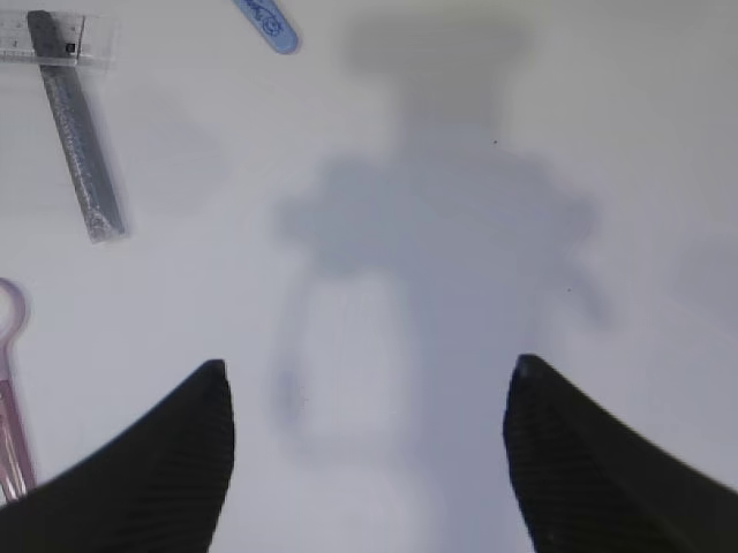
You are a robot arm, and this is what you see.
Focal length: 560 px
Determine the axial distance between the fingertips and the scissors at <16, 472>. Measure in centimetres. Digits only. 12.9
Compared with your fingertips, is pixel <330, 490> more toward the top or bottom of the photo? bottom
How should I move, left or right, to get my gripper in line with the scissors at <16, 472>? left
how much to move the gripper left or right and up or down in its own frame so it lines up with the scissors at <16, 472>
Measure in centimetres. left: 18.0, down: 15.3
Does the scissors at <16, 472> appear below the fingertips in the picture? yes
